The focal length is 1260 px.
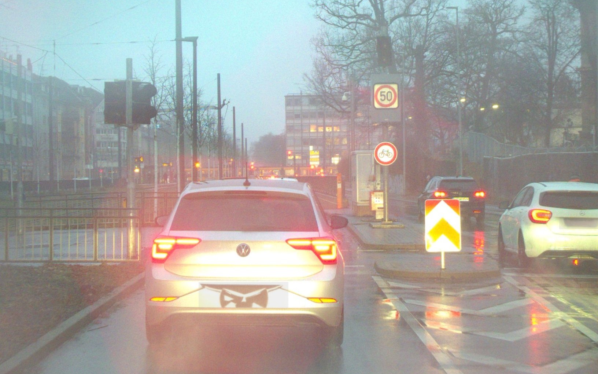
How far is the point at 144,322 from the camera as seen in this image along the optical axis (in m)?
9.86

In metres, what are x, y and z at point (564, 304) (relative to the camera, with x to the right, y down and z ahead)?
(3.79, 1.66, 17.95)

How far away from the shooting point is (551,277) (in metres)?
18.1

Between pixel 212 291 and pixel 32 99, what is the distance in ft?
74.2

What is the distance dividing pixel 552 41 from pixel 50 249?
8.28 m

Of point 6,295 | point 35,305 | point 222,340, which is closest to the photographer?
point 222,340

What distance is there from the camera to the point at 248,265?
9.92 meters

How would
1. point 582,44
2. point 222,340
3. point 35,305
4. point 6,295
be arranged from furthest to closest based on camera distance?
point 582,44, point 6,295, point 35,305, point 222,340

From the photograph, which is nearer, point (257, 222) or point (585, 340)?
point (257, 222)

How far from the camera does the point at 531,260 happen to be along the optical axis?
59.5 ft

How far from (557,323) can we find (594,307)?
1388 mm

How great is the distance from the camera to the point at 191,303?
990 centimetres

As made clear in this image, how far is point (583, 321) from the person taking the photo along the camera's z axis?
64.0 feet

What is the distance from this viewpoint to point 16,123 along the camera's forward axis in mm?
31328

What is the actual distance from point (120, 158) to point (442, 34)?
22937mm

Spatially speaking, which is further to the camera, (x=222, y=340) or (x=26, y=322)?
(x=26, y=322)

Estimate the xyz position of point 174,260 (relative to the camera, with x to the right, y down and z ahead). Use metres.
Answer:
(-0.98, 0.57, 9.88)

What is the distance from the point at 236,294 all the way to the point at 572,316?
30.1ft

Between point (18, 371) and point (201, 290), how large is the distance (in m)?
1.62

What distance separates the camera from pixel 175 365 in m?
9.60

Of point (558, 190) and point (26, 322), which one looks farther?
point (558, 190)

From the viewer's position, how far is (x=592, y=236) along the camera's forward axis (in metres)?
19.5

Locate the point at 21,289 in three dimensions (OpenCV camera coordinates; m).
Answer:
(-3.47, 1.27, 15.69)
